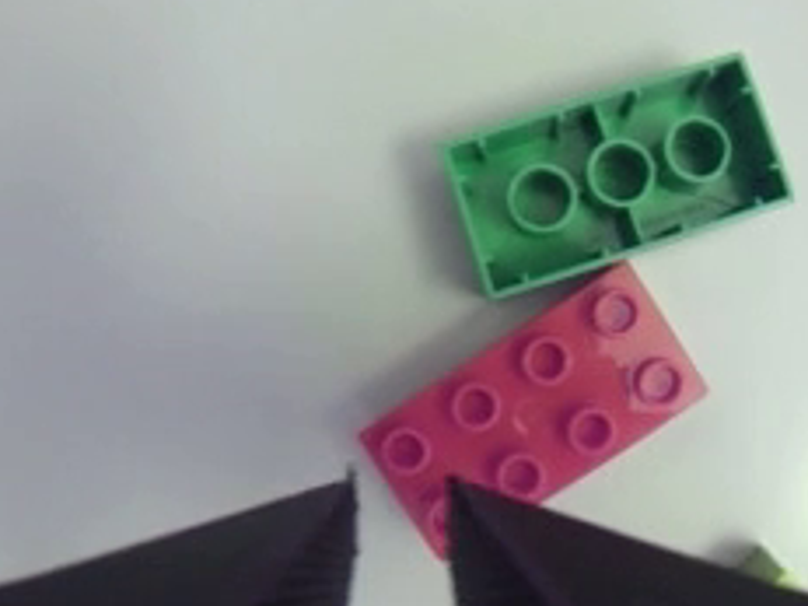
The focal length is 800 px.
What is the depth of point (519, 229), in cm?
15.9
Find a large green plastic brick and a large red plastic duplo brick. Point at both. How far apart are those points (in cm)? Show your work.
Large green plastic brick: at (620, 169), depth ≈ 15.2 cm
Large red plastic duplo brick: at (540, 411), depth ≈ 15.1 cm
Difference across the image ≈ 5.0 cm
Depth difference = 15.2 − 15.1 = 0.1 cm
Distance = √(difference across the image² + depth difference²) = √(5.0² + 0.1²) = 5.0 cm
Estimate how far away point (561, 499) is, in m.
0.169
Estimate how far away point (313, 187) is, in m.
0.177
